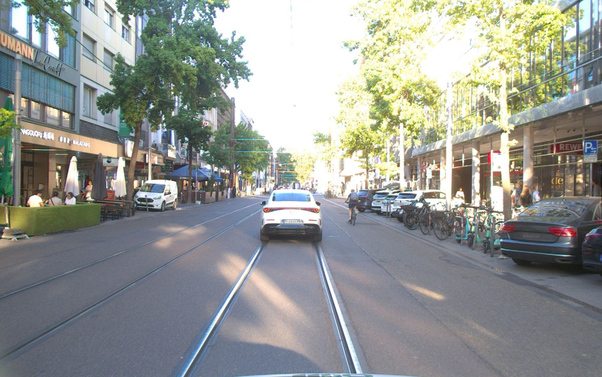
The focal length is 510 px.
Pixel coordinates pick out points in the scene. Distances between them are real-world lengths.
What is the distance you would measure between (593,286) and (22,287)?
31.1 feet

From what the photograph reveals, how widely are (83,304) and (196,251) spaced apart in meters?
5.56

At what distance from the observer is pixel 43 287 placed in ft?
25.4

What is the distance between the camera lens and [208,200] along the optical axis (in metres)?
46.7

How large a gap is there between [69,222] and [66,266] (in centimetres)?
898

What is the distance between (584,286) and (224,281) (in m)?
6.33

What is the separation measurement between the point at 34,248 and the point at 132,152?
837 inches

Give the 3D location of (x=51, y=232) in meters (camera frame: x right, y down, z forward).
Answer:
(-8.30, 1.44, 16.50)

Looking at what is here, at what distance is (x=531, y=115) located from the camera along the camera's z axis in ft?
66.2

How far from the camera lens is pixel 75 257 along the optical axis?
10996mm

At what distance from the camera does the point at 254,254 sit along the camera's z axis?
11.8 m

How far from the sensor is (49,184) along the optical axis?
27.2 m

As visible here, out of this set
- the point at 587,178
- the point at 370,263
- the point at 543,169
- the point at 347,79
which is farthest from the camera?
the point at 347,79

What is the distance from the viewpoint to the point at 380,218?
29.0 m

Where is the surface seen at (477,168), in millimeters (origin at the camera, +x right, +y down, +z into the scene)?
(9498, -901, 28120)

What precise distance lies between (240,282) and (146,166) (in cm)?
3506

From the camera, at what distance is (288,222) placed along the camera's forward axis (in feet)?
45.4

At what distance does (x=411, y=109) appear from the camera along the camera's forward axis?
27.9 m

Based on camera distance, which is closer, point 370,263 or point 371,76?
point 370,263

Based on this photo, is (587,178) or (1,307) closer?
(1,307)

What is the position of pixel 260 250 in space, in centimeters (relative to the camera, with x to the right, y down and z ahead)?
(-113, 154, 1256)

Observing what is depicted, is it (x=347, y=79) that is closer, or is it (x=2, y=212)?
(x=2, y=212)

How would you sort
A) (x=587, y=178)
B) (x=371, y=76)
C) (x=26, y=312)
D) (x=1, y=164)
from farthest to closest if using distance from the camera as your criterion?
(x=371, y=76) > (x=587, y=178) > (x=1, y=164) > (x=26, y=312)
